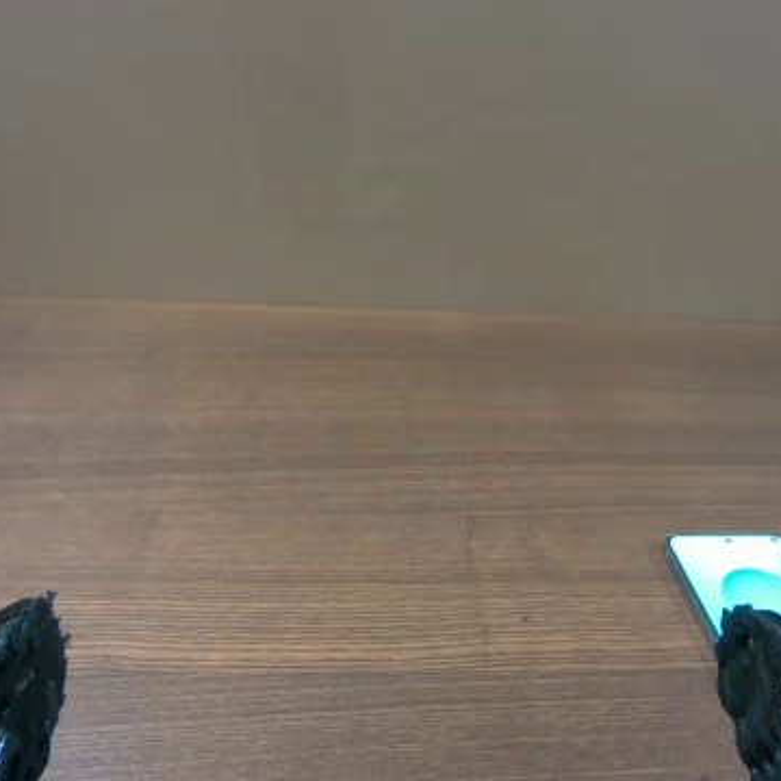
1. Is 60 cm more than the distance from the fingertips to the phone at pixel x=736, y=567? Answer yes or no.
Yes.
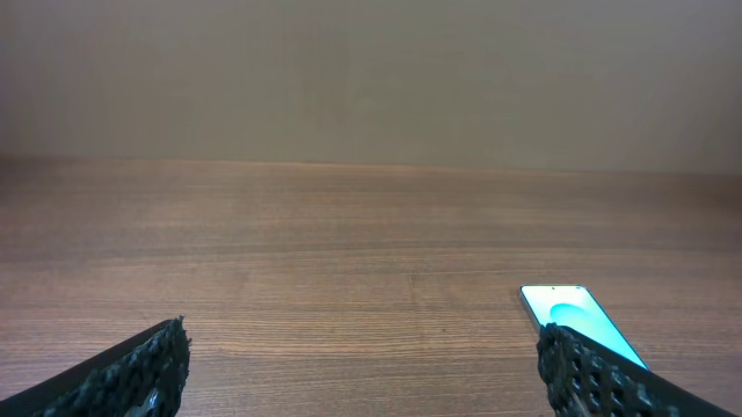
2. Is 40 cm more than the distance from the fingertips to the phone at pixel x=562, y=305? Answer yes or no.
Yes.
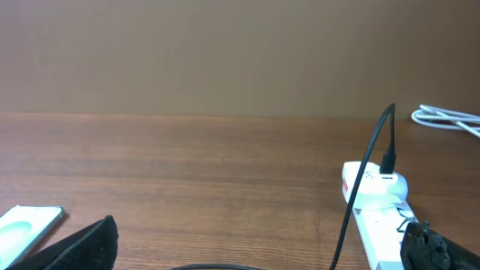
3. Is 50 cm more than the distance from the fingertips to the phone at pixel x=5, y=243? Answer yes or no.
Yes.
